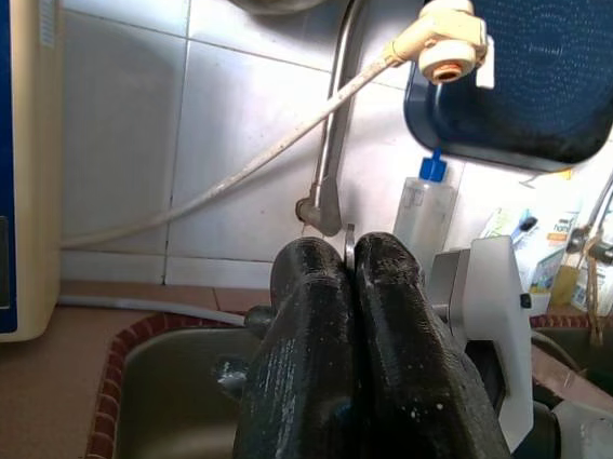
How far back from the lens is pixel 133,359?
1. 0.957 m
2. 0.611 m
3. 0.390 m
3.
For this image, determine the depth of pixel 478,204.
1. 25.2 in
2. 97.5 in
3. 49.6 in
1.
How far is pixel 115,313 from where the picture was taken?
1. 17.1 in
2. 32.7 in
1.
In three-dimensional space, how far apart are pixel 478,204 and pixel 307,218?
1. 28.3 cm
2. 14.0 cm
1.
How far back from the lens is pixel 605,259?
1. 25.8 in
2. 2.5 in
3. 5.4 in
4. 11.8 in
1.
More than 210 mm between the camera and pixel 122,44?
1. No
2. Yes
2.
